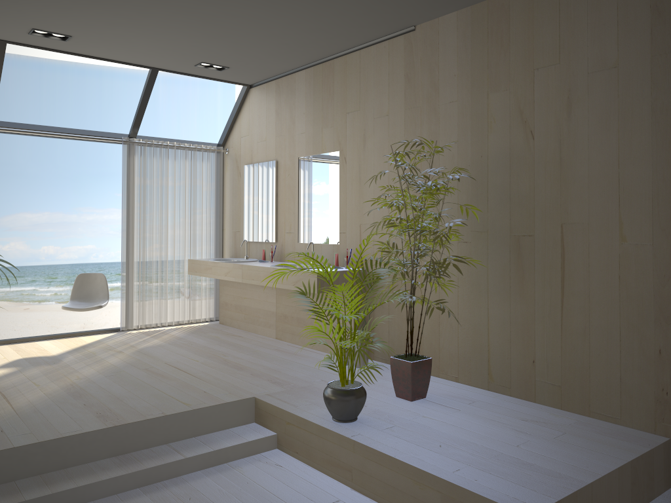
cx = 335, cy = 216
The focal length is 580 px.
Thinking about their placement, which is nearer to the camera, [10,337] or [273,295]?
[273,295]

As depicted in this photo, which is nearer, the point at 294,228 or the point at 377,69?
the point at 377,69

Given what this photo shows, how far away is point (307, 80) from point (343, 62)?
552 mm

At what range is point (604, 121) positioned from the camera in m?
3.45

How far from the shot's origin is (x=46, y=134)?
5.73 metres

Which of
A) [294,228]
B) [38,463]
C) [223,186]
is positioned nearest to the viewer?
[38,463]

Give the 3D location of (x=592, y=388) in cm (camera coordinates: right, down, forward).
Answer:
(154, 103, 348)

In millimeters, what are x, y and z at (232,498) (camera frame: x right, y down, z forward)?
(-530, 1456, 3000)

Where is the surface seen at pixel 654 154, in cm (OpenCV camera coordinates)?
(177, -35, 323)

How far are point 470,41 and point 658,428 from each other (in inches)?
109

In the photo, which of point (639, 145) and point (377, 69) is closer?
point (639, 145)

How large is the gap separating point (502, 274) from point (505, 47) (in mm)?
1563

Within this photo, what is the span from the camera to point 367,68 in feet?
16.7

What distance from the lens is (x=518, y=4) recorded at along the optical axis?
3.92 m

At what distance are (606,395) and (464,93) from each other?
2.23 meters

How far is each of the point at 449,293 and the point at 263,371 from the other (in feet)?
5.17

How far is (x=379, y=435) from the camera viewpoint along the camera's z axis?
10.4 ft

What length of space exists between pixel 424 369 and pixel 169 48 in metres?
3.57

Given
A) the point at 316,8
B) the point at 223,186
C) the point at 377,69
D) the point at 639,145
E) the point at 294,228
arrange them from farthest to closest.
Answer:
the point at 223,186
the point at 294,228
the point at 377,69
the point at 316,8
the point at 639,145

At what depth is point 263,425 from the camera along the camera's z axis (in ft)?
12.5

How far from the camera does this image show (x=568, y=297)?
361cm

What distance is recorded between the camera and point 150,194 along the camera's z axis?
641 centimetres

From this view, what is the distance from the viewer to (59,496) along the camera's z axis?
2.86 m
